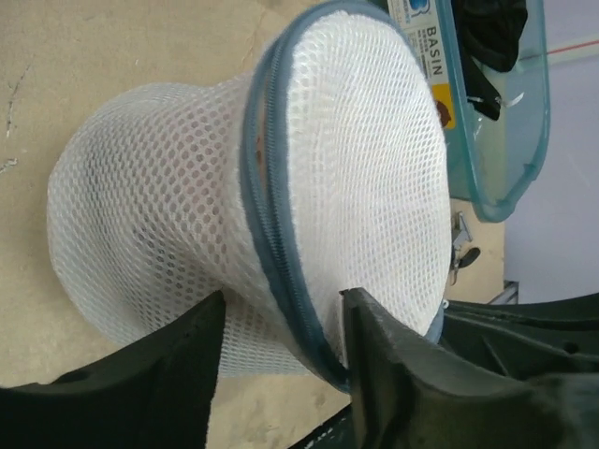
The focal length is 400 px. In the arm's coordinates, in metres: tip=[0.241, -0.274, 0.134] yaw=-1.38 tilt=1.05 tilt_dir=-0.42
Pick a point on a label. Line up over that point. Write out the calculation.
Label: pixel (416, 27)
Spot straight below the gripper: (290, 296)
Offset right in the image ≈ 0.203 m
Offset up in the image ≈ 0.186 m
Image right, in the arm's axes = (cos(yaw), sin(yaw)) = (cos(-1.38), sin(-1.38)) = (0.190, -0.982)
Image up, in the arm's axes = (-sin(yaw), cos(yaw)) = (0.982, 0.190)
Move = offset right · image right + offset up · image up = 0.203 · (0.190, -0.982) + 0.186 · (0.982, 0.190) = (0.221, -0.164) m
Goal = tip + move = (0.241, -0.274) + (0.221, -0.164) = (0.462, -0.438) m
Length of the move = √(0.221² + (-0.164)²) = 0.275 m
Lined up before moving (within 0.02 m)? 0.275 ≥ 0.02, so no
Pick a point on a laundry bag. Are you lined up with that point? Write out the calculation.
Laundry bag: pixel (254, 187)
Spot straight below the gripper: (290, 296)
Offset right in the image ≈ -0.032 m
Offset up in the image ≈ 0.037 m
Image right, in the arm's axes = (cos(yaw), sin(yaw)) = (cos(-1.38), sin(-1.38)) = (0.190, -0.982)
Image up, in the arm's axes = (-sin(yaw), cos(yaw)) = (0.982, 0.190)
Move = offset right · image right + offset up · image up = -0.032 · (0.190, -0.982) + 0.037 · (0.982, 0.190) = (0.030, 0.038) m
Goal = tip + move = (0.241, -0.274) + (0.030, 0.038) = (0.271, -0.236) m
Length of the move = √(0.030² + 0.038²) = 0.048 m
Lined up (within 0.02 m)? 0.048 ≥ 0.02, so no
